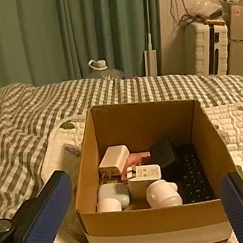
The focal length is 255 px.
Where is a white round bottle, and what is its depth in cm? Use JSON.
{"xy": [163, 194], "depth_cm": 33.5}
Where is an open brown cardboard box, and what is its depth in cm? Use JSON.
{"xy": [155, 223], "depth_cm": 25.0}
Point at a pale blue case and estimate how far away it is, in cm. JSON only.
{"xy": [113, 194], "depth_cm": 36.3}
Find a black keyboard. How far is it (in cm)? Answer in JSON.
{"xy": [195, 178], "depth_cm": 38.9}
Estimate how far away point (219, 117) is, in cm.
51.1
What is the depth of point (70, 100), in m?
0.602
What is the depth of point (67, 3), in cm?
212.2
